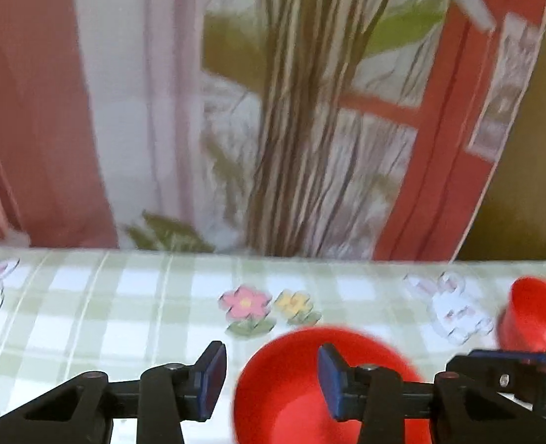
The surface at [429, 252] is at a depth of 41.3 cm.
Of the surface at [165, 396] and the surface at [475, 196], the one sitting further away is the surface at [475, 196].
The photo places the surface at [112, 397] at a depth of 8.0 cm.
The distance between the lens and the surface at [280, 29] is 25.4 cm.
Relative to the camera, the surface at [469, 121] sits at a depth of 31.7 cm.
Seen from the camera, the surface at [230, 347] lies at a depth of 25.9 cm.
